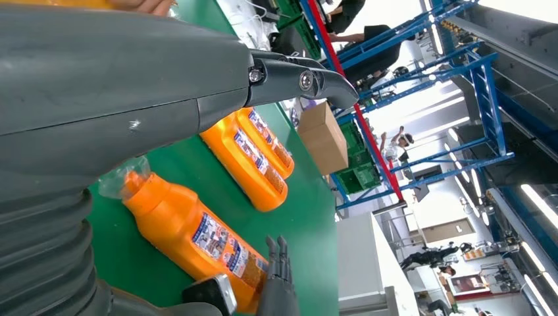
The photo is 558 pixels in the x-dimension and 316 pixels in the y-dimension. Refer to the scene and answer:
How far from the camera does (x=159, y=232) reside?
1.103 ft
